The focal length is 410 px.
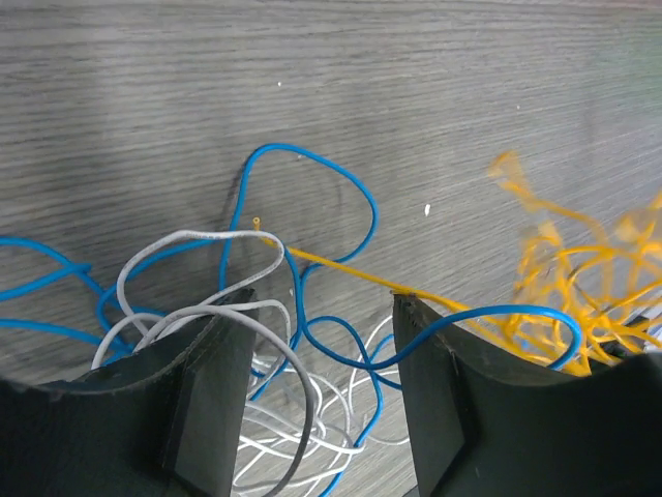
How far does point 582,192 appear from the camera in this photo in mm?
292

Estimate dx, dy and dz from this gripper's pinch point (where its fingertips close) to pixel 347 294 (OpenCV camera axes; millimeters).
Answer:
(10, 1, 34)

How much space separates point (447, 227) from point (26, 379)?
0.602 feet

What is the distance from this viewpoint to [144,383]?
0.062 meters

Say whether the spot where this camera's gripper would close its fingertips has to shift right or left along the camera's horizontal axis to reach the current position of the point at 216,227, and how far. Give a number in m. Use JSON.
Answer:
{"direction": "left", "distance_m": 0.036}

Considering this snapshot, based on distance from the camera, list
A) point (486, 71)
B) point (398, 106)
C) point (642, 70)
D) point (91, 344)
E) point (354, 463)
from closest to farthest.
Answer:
point (91, 344)
point (398, 106)
point (486, 71)
point (354, 463)
point (642, 70)

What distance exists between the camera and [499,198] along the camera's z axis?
0.232 metres

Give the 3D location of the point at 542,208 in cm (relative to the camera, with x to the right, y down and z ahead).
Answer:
(13.7, -2.7, 26.4)

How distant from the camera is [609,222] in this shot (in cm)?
33.5

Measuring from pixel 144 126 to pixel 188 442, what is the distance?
8.7cm

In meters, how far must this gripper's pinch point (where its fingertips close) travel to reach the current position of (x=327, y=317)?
0.031

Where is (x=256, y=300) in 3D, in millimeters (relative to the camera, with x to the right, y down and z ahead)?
(-28, 18, 147)

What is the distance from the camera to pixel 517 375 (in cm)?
7.2

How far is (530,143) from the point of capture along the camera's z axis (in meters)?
0.235

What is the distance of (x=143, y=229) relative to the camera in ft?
0.409

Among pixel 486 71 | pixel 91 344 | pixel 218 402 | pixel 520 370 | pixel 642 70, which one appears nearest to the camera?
pixel 520 370

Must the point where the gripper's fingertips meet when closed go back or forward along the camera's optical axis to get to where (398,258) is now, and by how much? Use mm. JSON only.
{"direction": "forward", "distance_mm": 47}

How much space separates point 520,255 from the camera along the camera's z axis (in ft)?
0.866

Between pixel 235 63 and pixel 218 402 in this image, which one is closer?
pixel 218 402

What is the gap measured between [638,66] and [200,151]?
1.059 ft

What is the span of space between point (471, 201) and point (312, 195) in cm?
10.1

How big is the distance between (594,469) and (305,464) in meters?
0.179

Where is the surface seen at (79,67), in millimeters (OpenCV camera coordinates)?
(-66, -48, 105)

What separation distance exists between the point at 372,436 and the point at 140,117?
19.4 cm

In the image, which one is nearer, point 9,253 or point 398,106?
point 9,253

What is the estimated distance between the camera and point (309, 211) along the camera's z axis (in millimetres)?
159

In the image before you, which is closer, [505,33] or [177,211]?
[177,211]
